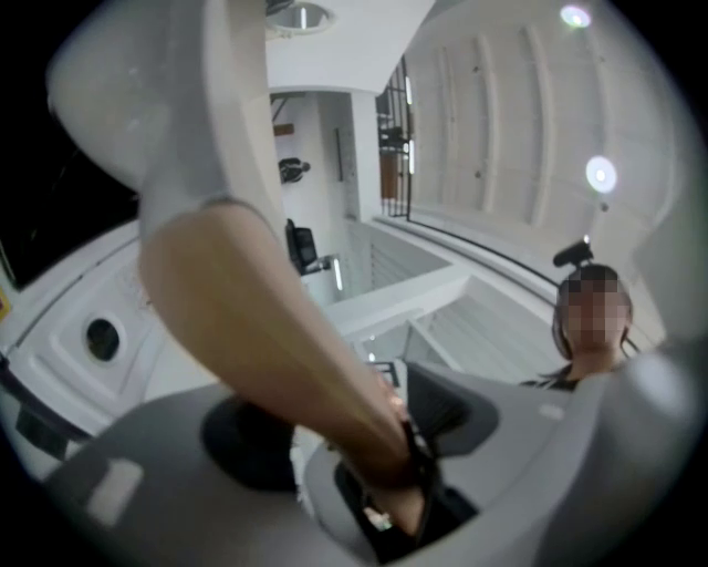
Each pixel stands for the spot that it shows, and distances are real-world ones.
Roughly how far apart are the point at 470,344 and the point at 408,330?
132.0cm

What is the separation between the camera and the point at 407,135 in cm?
275.3

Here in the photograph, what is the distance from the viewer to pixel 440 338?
2340mm

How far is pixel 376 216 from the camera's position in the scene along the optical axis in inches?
123.99

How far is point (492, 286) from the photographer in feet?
3.82

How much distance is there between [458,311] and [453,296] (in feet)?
2.40

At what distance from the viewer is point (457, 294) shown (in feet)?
4.55

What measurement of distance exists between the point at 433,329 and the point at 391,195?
294.6 centimetres

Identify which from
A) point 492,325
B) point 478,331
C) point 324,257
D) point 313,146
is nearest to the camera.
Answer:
point 492,325

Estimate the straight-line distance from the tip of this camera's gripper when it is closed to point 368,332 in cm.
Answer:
104.8

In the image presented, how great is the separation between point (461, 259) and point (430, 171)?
206.53 inches

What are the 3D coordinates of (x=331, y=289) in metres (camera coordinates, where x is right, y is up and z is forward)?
(-0.888, -0.233, 5.988)

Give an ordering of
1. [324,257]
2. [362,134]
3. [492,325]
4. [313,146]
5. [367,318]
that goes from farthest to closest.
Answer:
[324,257] → [313,146] → [362,134] → [492,325] → [367,318]

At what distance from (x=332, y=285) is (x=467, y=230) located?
455.0cm

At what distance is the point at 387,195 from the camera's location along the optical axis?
3.45 m

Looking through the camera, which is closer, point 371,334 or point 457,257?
point 371,334

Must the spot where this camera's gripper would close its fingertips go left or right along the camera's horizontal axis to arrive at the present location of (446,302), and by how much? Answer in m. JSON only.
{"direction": "right", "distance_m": 0.800}

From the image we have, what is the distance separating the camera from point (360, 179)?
2.79m

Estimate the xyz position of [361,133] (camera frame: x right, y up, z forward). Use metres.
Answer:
(0.095, 2.629, 2.337)

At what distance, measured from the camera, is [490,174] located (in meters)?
3.23

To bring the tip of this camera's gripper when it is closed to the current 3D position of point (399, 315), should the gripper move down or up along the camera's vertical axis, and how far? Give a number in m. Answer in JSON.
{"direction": "down", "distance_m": 0.175}

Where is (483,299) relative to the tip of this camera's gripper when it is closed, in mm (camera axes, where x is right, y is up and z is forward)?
(1145, -94, 1169)

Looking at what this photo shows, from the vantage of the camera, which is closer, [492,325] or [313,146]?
[492,325]

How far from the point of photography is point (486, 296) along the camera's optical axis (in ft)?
4.09

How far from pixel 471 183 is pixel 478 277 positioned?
448.1 centimetres

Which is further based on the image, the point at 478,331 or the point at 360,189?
the point at 360,189

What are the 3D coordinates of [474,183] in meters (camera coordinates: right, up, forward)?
(3.418, 2.893, 3.789)
